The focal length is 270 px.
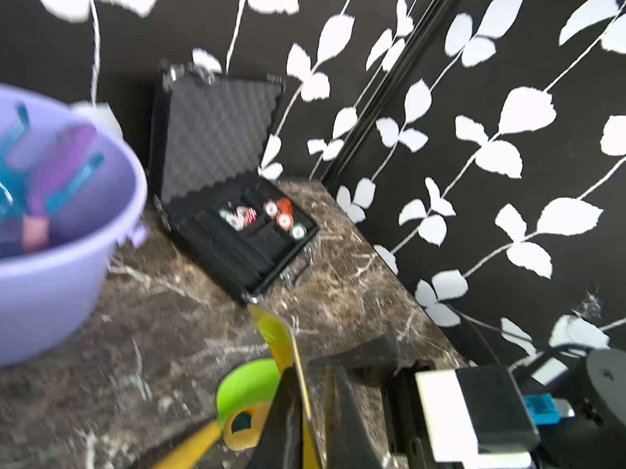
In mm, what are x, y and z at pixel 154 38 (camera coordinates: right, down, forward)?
(-243, -282, 404)

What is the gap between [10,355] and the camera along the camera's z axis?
0.252 meters

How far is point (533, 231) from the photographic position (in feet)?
2.040

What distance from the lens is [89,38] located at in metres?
0.362

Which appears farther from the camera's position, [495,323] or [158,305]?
[495,323]

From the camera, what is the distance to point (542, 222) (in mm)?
609

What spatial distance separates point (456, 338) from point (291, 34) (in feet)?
2.692

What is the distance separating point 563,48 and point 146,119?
845mm

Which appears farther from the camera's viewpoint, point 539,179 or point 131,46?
point 539,179

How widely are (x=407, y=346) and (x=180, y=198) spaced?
54.4 centimetres

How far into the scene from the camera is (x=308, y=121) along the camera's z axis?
0.726 meters

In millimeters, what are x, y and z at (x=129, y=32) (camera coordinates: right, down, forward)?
(-267, -275, 383)

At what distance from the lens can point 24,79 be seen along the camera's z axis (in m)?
0.354

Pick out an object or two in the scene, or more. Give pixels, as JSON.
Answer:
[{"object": "blade", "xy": [281, 341]}]

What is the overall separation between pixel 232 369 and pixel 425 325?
1.651 feet

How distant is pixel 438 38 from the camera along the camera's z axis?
700mm

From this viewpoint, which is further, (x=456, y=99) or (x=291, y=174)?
(x=291, y=174)

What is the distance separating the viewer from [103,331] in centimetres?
32.8
